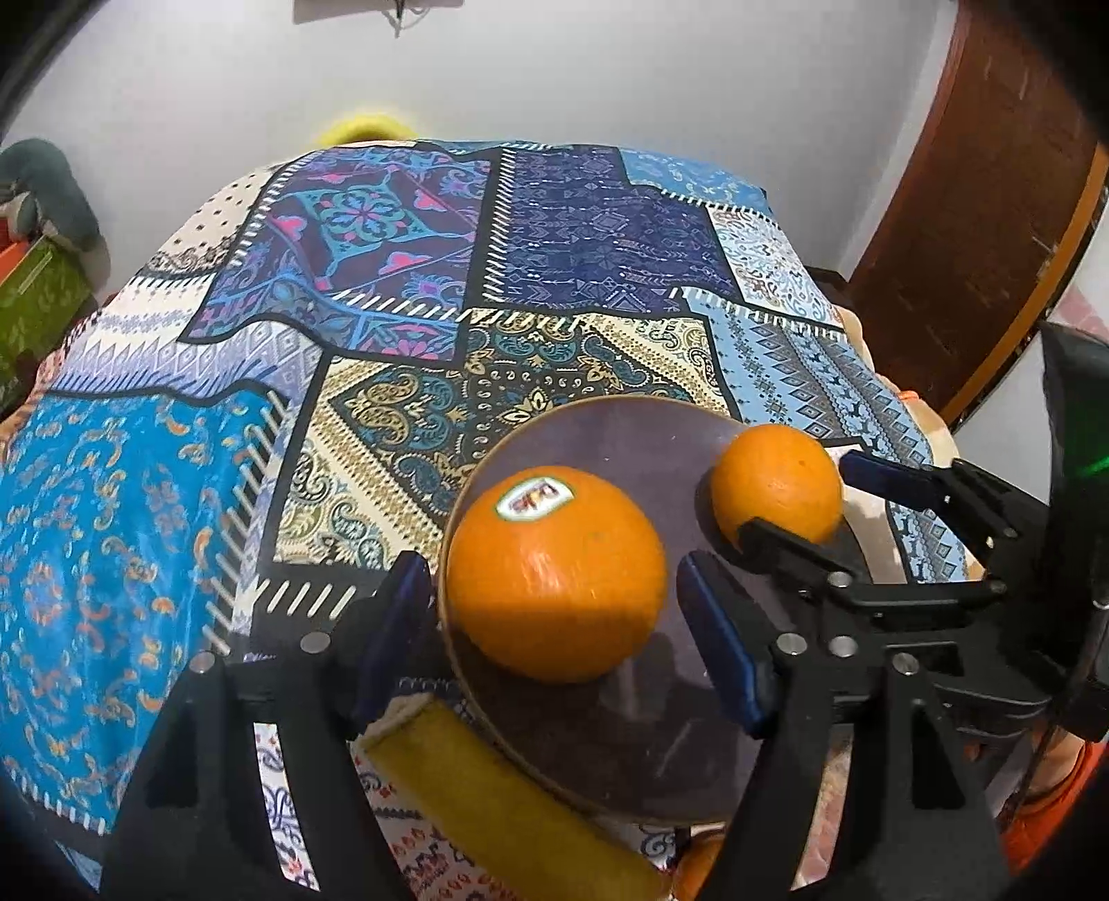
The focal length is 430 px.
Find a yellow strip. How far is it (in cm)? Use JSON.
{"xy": [500, 798], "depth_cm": 8.8}
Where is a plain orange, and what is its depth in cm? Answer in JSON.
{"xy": [777, 493], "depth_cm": 15.5}
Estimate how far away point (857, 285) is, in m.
1.599
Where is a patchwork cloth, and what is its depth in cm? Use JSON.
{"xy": [347, 347], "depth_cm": 21.3}
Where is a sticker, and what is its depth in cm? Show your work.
Pixel: (535, 499)
Edge pixels: (499, 515), (563, 484)
Size in the image = √((563 − 499)² + (515 − 484)²) = 71 px
Real size ≈ 2.0 cm
Distance from the camera = focal length × real size / size in the image = 430 × 2.0 / 71 = 12.1 cm
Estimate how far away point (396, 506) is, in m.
0.168
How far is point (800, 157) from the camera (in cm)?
112.8
